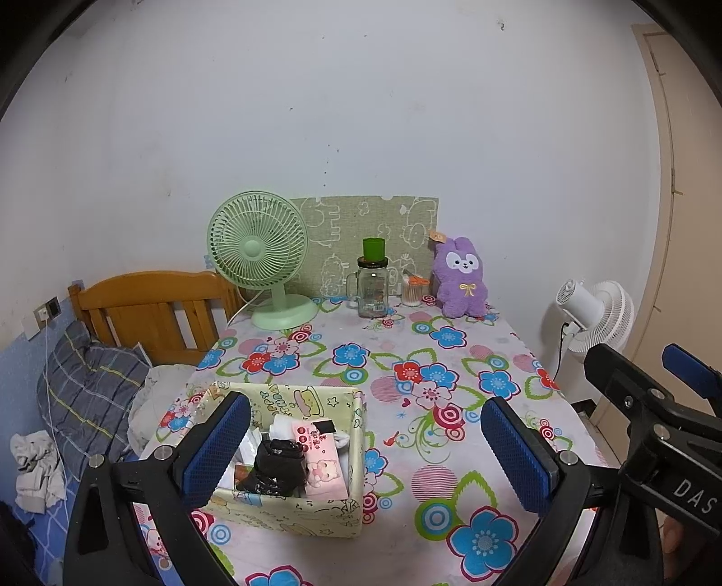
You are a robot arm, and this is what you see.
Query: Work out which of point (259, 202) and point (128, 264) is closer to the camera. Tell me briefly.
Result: Point (259, 202), I think.
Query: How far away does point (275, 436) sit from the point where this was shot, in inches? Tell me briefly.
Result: Roughly 10.6 inches.
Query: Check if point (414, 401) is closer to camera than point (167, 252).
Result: Yes
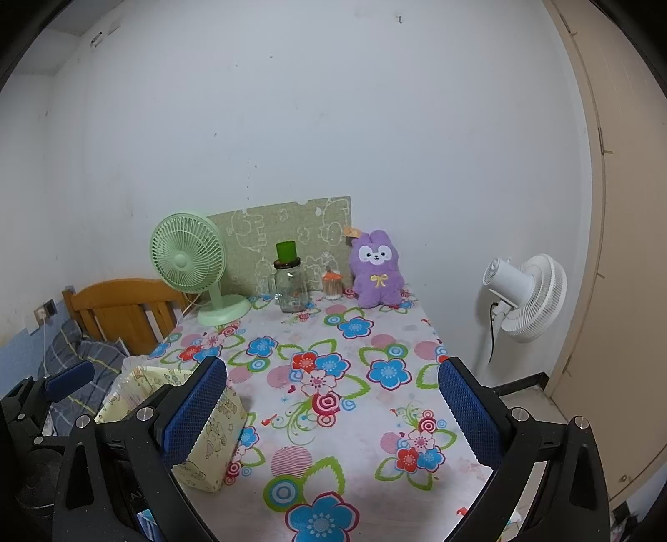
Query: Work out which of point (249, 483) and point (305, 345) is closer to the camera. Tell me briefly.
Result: Point (249, 483), I think.
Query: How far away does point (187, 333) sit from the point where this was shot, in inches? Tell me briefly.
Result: Roughly 24.9 inches.
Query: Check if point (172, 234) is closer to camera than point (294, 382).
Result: No
